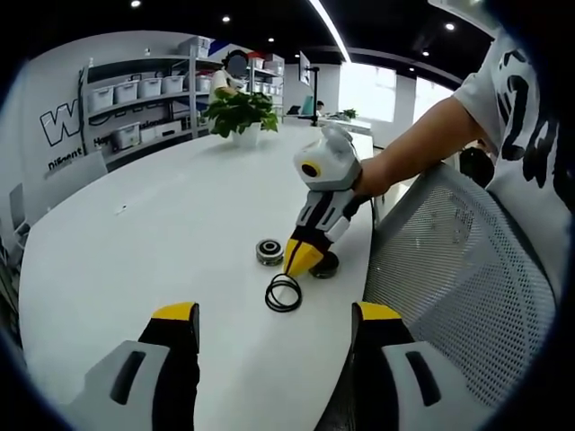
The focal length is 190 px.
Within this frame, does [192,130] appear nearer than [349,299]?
No

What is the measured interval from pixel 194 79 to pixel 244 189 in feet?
7.945

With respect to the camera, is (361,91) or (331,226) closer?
(331,226)

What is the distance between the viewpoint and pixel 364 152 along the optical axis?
0.940 meters

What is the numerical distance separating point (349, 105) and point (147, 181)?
5.456 m

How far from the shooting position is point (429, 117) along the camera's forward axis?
0.657ft

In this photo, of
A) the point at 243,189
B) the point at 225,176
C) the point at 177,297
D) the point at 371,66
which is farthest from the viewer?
the point at 371,66

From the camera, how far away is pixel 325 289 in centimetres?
23.9

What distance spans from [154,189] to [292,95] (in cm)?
549.0

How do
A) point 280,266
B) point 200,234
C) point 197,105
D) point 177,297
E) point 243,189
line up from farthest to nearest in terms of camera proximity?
point 197,105 > point 243,189 > point 200,234 > point 280,266 > point 177,297

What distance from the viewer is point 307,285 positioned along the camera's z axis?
24.4 centimetres

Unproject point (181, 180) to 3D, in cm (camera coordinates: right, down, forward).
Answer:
(-31.9, -11.8, 53.1)

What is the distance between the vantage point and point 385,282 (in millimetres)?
248

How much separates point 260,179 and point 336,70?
18.463 ft

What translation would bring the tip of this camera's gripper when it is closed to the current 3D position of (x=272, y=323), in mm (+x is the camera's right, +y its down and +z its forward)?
(-16, 64, 80)

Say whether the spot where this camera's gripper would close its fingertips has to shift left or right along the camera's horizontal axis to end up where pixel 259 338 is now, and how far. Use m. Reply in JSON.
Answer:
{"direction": "left", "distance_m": 0.030}

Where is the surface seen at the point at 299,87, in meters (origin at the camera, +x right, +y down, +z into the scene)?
(0.465, -3.748, 4.511)

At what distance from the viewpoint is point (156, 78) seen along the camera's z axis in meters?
1.362

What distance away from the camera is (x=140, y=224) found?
33.5cm

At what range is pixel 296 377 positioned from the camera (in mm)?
142

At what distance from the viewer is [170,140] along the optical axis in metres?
2.306

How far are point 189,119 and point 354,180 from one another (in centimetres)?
297.0

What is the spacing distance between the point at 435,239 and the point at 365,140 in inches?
53.31

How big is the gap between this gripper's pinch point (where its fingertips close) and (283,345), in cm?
9.9

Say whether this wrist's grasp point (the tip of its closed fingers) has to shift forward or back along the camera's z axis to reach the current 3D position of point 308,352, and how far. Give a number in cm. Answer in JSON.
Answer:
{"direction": "forward", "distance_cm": 5.1}

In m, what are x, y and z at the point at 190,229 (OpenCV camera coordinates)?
(-0.177, 0.021, 0.333)
